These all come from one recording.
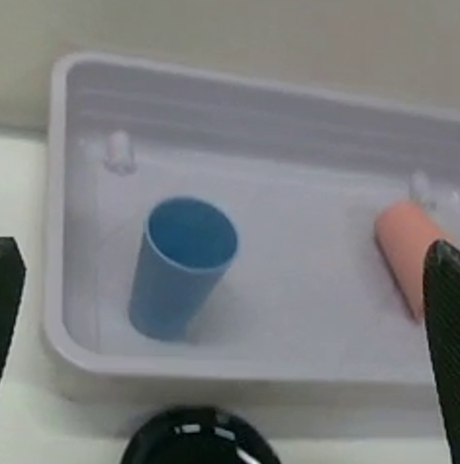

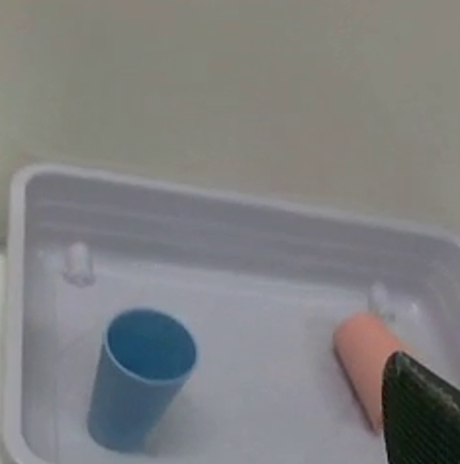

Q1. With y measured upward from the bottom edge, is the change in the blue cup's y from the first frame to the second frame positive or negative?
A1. negative

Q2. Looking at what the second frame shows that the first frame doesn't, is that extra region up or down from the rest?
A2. up

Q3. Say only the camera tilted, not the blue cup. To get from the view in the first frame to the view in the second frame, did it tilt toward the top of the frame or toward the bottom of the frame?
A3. toward the top of the frame

